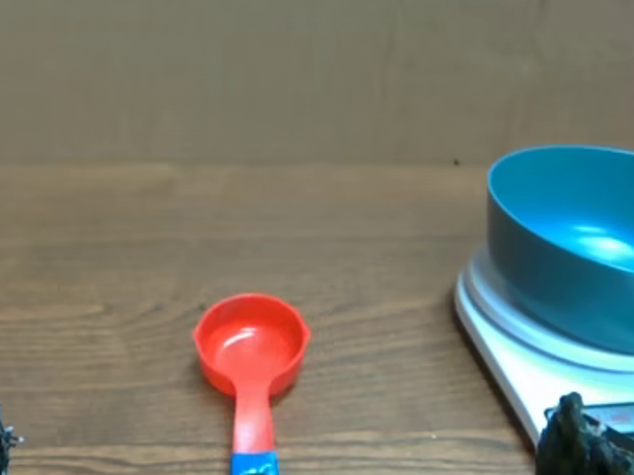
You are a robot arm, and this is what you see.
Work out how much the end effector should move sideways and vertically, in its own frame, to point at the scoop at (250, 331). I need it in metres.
0.019 m left, 0.138 m down.
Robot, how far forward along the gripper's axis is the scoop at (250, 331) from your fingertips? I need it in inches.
8.7 in.
